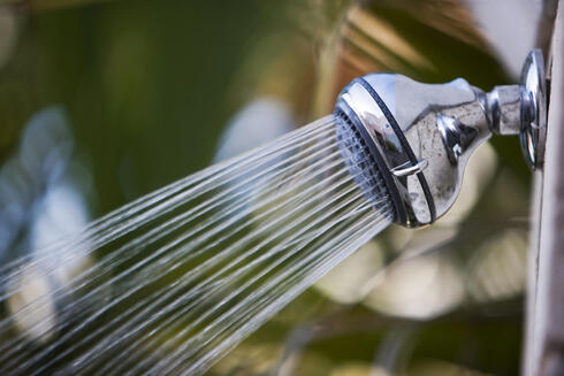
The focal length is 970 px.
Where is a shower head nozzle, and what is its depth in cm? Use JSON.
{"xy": [434, 132], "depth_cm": 55.3}
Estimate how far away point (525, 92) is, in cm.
55.3
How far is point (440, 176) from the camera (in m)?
0.56
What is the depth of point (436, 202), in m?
0.56
